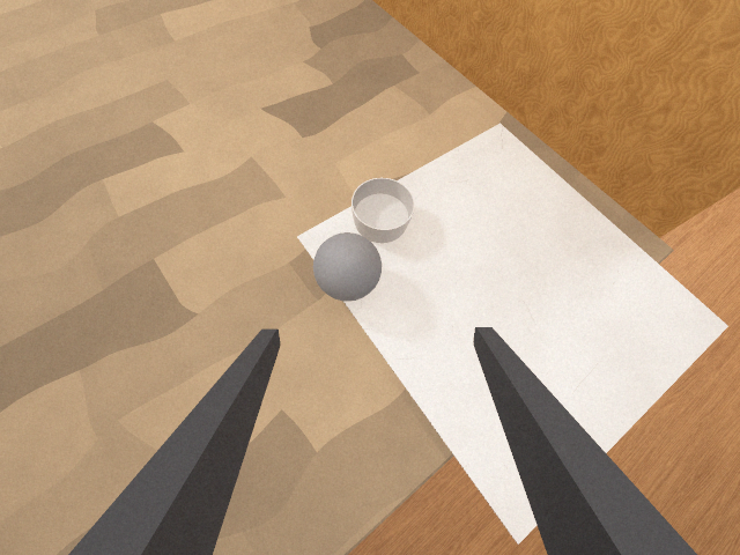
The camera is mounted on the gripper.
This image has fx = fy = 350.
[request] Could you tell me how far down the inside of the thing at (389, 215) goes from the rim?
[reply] about 2 centimeters
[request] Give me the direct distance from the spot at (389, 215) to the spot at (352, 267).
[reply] about 10 centimeters
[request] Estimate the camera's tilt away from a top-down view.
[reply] about 24 degrees
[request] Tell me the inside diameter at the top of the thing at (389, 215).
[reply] about 6 centimeters
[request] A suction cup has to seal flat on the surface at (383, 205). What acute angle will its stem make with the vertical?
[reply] about 0 degrees
